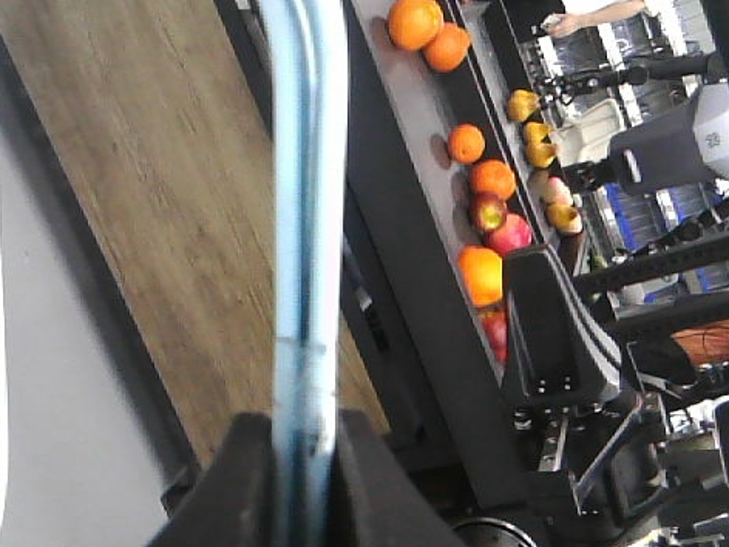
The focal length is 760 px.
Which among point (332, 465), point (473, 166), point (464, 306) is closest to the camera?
point (332, 465)

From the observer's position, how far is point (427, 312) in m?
1.086

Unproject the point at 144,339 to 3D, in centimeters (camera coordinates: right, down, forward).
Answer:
(-39.9, 11.9, 135.8)

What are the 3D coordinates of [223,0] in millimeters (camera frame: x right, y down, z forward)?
(-211, -406, 1127)

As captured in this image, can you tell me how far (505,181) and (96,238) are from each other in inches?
33.22

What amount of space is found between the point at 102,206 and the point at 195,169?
20.8cm

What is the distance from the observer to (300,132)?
10.0 centimetres

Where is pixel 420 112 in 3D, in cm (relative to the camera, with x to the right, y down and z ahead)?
(10.4, -30.2, 144.1)

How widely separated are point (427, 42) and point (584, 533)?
3.984ft

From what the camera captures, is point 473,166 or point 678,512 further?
point 473,166

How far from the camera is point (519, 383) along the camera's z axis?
0.379 metres

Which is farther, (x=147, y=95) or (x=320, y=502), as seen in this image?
(x=147, y=95)

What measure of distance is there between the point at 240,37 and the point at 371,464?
1.117 metres

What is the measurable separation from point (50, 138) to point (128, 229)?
21.3 centimetres

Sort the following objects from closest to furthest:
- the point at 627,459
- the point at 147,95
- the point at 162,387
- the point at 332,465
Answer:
the point at 332,465 → the point at 627,459 → the point at 147,95 → the point at 162,387

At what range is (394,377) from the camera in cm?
116.8

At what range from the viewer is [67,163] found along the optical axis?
4.293 ft

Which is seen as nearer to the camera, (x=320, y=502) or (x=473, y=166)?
(x=320, y=502)

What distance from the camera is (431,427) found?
3.876 ft

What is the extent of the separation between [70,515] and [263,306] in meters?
0.497

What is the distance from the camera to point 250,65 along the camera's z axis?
3.731 feet

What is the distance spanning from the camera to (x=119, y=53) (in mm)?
1214

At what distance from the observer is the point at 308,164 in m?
0.100
